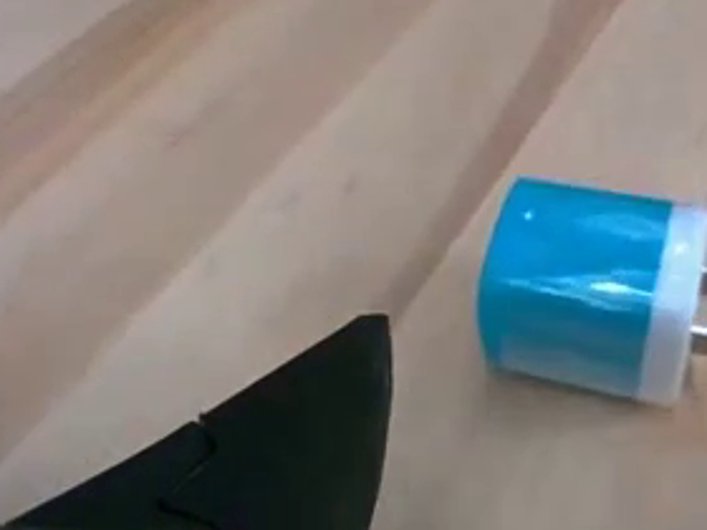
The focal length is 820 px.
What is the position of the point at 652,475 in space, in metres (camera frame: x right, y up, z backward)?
(0.049, -0.035, -0.131)

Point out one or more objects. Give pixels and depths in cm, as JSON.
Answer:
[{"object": "blue charger cube", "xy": [592, 319], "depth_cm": 12.4}]

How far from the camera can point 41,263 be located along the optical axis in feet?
0.611

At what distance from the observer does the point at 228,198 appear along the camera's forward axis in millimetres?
189

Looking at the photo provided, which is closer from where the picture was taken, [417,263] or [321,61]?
[417,263]

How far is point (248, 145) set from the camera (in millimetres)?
199

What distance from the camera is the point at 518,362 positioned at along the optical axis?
5.46 inches

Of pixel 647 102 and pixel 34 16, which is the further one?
pixel 34 16

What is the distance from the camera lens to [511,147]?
0.184m

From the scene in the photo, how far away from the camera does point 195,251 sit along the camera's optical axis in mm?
181

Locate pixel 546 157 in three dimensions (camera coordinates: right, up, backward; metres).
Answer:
(0.043, 0.024, -0.180)

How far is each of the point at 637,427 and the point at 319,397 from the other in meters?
0.075

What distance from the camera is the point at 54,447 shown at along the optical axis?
0.516 ft

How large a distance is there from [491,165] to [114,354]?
0.278 feet

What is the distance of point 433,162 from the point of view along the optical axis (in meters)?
0.185

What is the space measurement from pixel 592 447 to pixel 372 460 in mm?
54

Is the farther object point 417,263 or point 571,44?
point 571,44

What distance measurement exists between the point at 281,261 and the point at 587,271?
0.233ft
